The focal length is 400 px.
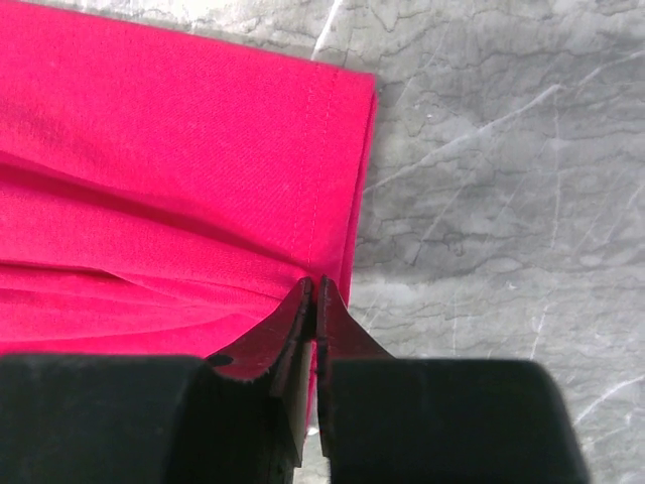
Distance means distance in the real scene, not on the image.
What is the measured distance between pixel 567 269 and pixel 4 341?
10.60 inches

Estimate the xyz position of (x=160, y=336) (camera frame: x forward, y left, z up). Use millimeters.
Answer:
(190, 82, -46)

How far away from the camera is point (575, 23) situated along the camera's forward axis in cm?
13.5

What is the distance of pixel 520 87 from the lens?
0.473ft

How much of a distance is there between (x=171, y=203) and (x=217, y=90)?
48 millimetres

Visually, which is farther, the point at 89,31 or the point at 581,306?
the point at 581,306

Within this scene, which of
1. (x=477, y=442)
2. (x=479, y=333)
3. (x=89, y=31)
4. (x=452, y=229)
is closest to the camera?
(x=477, y=442)

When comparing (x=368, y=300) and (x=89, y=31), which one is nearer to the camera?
(x=89, y=31)

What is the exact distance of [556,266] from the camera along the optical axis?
179 millimetres

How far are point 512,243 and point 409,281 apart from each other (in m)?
0.048

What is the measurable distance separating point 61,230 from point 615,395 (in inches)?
11.29

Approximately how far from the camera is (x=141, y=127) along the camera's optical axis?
0.480ft

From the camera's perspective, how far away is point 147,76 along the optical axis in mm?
139

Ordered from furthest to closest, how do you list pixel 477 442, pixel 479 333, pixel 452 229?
pixel 479 333, pixel 452 229, pixel 477 442

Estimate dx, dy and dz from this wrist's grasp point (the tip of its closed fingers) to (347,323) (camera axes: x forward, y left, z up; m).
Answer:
(-0.049, -0.010, -0.003)

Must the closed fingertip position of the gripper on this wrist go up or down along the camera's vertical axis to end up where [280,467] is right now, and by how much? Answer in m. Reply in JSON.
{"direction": "down", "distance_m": 0.023}

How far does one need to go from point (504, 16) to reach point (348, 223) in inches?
3.58

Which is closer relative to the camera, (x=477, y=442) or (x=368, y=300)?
(x=477, y=442)

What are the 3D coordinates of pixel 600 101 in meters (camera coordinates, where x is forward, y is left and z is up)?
(0.147, -0.101, 0.052)

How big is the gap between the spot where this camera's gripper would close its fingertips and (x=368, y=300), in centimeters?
4.4

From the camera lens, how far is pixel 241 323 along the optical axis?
0.183 metres

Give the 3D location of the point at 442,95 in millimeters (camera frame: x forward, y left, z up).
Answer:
(145, -41, 53)

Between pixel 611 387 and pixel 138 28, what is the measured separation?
0.917ft

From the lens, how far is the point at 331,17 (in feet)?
0.437

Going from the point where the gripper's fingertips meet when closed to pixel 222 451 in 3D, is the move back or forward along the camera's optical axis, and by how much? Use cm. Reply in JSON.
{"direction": "back", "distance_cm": 11.0}

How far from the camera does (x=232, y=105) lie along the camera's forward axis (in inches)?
5.63

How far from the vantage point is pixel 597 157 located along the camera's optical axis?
15.7cm
